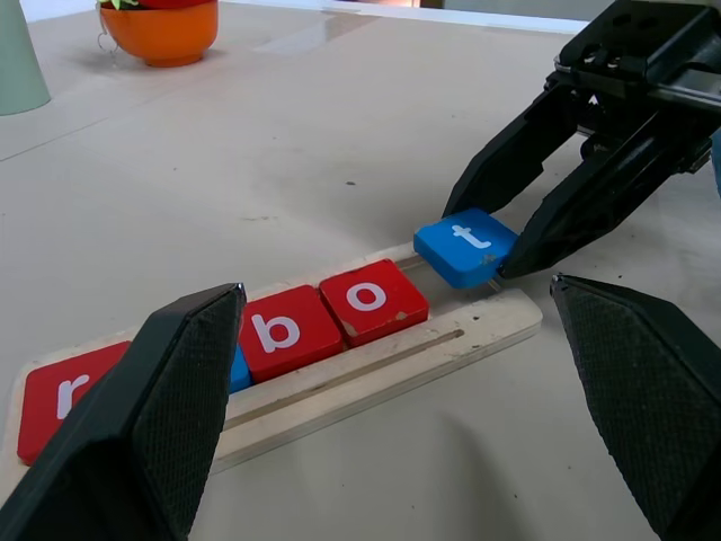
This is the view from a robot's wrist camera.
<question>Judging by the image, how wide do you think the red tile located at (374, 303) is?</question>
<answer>3.3 cm</answer>
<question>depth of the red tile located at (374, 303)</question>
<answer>16.1 cm</answer>
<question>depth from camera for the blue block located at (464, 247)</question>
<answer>16.5 cm</answer>
